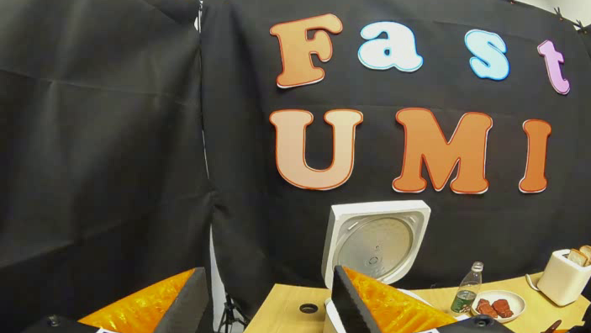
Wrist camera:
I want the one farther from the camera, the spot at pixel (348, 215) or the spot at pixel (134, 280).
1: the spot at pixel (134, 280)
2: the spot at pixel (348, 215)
1
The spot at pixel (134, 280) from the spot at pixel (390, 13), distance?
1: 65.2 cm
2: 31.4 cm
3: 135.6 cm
3
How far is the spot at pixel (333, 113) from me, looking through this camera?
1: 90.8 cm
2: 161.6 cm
1
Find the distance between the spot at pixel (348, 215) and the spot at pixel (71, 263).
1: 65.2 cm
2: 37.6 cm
1
